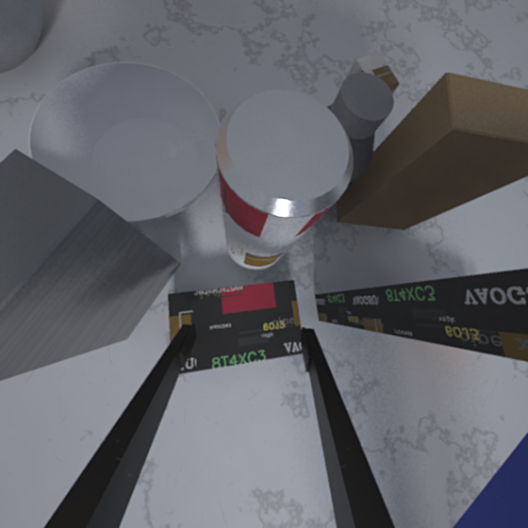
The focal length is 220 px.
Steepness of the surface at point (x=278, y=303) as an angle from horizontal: 0°
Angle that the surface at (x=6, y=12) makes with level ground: 84°
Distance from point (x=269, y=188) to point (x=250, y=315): 5in
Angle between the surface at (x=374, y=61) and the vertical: 90°
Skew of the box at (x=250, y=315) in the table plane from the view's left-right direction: 7°
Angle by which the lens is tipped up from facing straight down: 13°
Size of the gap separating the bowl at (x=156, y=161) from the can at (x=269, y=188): 1in
